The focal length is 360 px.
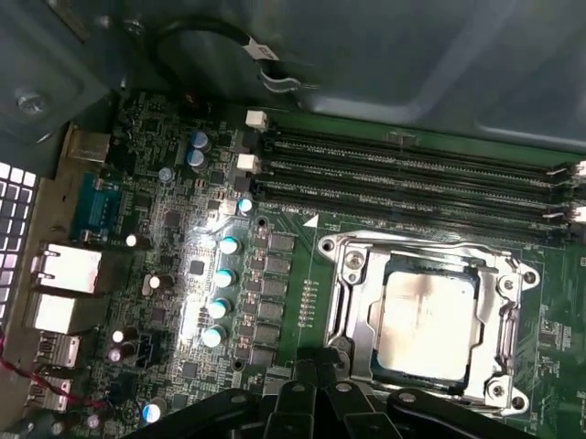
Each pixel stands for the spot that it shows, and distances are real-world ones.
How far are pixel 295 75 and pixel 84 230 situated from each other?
0.119 meters

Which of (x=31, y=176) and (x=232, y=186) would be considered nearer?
(x=31, y=176)

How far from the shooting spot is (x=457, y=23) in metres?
0.110

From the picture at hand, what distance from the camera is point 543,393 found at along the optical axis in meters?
0.163

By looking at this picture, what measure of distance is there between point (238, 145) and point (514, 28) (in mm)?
119

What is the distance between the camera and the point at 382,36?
0.124 metres

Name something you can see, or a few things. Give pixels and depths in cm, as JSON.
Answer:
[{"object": "green motherboard", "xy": [174, 238], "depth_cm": 17.4}, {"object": "cpu", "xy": [426, 318], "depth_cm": 16.0}]

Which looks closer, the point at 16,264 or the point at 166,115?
the point at 16,264

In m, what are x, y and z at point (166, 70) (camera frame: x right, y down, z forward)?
(-0.052, -0.064, 0.149)

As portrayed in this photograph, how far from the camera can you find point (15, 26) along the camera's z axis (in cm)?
9.2

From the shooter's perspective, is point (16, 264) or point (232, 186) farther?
point (232, 186)

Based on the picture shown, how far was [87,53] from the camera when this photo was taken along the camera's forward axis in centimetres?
11.6

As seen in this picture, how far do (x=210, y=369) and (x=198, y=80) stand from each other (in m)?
0.133

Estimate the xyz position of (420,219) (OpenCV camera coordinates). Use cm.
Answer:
(6.1, -0.2, 17.1)

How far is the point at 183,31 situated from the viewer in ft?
0.418

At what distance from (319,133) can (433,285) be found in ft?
0.289

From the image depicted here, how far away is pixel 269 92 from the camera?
0.560ft

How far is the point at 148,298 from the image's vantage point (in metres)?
0.171
